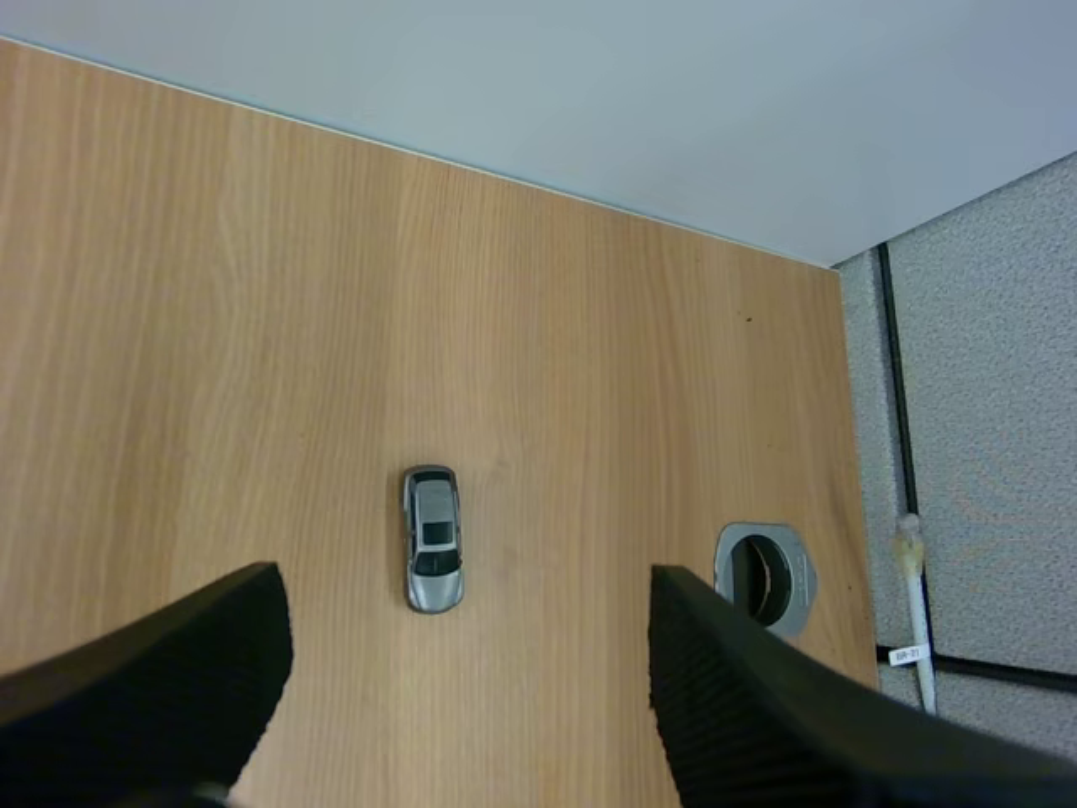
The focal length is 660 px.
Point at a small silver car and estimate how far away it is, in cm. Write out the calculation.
Location: (431, 497)
Opposite edges: (429, 467), (437, 611)
Size in pixels = sqrt((437 - 429)^2 + (611 - 467)^2) = 144 px
True size ≈ 6.6 cm
Depth = focal length * true size / size in pixels = 660 * 6.6 / 144 = 30.2 cm
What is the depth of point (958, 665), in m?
0.392
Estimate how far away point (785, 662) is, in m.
0.078
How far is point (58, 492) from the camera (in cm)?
25.5
